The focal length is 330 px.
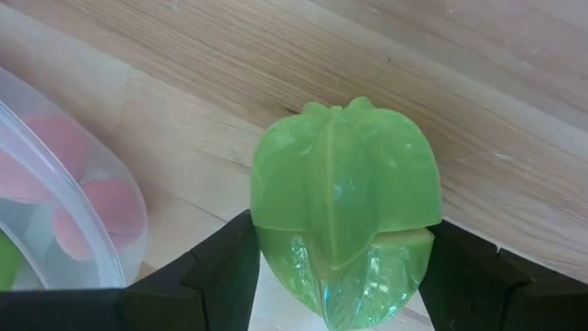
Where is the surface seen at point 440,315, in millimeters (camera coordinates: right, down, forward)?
(37, 38, 81)

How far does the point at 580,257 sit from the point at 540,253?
1.2 cm

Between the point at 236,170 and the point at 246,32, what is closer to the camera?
the point at 246,32

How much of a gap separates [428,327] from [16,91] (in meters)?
0.187

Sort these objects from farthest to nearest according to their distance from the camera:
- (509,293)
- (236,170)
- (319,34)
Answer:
1. (236,170)
2. (319,34)
3. (509,293)

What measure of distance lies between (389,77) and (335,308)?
68mm

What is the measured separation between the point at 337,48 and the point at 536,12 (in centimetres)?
5.4

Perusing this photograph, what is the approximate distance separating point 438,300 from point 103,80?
132mm

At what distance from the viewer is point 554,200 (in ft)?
0.336

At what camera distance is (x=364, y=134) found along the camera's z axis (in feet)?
0.263

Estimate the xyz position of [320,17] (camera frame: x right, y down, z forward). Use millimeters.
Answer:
(8, -44, 98)

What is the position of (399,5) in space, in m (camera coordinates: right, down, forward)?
(0.030, -0.046, 0.092)

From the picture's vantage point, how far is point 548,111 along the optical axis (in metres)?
0.093

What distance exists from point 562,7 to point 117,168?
156mm

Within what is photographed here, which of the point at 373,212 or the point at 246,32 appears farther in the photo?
the point at 246,32

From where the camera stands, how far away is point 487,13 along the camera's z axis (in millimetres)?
88

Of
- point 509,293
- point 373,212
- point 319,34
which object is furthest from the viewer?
point 319,34

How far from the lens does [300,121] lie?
8.7cm

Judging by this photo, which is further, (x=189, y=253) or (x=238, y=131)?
(x=238, y=131)

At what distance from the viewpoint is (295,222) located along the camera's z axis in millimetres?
84

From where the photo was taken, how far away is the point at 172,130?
0.406 ft

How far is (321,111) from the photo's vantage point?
0.091 m

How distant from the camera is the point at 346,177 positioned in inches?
3.00
